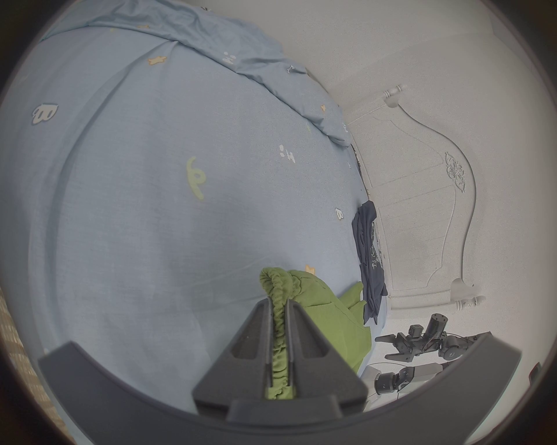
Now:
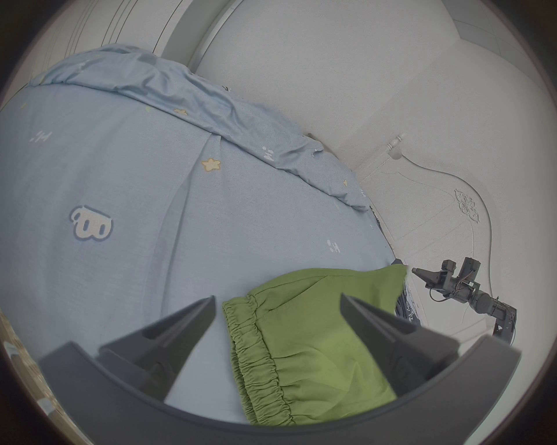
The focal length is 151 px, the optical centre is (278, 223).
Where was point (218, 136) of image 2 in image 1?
[175, 42]
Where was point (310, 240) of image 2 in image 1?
[255, 136]
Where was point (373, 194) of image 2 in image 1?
[359, 137]
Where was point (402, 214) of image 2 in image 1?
[385, 162]
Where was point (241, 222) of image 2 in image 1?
[169, 100]
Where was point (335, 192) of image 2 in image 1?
[308, 114]
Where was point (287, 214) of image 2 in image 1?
[231, 106]
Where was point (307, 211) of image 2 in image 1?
[262, 114]
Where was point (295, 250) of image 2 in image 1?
[228, 137]
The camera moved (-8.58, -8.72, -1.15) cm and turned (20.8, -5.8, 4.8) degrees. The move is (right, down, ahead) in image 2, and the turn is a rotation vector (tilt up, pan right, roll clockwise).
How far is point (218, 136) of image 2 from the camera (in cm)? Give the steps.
In image 1: (175, 42)
Lens distortion: too large to triangulate
Estimated depth ≈ 29.4 cm
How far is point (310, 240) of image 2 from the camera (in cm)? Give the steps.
In image 1: (255, 136)
Lens distortion: too large to triangulate
Estimated depth ≈ 29.1 cm
